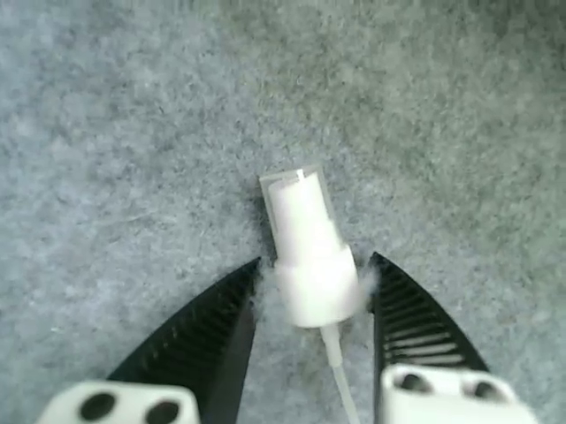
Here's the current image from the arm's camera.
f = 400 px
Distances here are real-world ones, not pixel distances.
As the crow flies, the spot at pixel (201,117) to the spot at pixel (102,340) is 6.8 cm.
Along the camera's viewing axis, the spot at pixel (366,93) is 12.0 cm out.
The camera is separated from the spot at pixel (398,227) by 12.8 cm.
